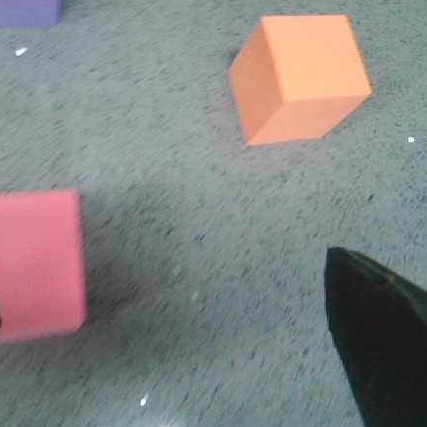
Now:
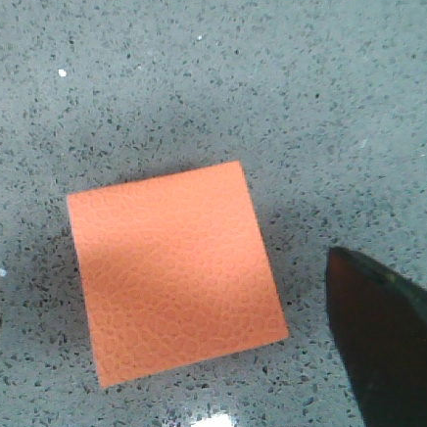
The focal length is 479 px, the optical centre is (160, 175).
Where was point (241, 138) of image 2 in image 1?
hidden
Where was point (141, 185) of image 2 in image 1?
[281, 17]
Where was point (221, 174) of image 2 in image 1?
[321, 18]
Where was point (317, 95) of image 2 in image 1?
hidden
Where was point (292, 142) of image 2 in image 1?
hidden
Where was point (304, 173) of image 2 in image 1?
hidden
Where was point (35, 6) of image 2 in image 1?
out of view
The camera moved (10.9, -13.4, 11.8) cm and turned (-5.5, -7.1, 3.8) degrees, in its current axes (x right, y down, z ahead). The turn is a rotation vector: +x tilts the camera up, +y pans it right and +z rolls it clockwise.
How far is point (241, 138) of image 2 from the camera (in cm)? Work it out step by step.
Match in image 1: hidden, so can't triangulate
Estimated depth ≈ 23.0 cm
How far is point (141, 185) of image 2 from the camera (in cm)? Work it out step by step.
Match in image 1: (281, 17)
Lens distortion: small
With the camera's turn undone = (281, 17) rotated by (5.5, 7.1, -3.8) degrees = (339, -54)
Parallax in y = -54 − 185 = -239 px
Pixels from centre = -54 − 175 = -229 px
Depth = (focal length × move down − pixels from centre × move ahead) / parallax = (479 × (-13.4) − (-229) × 11.8) / (-239) = (-6418.6 − (-2702.2)) / (-239) = -3716.4 / (-239) = 15.5 cm
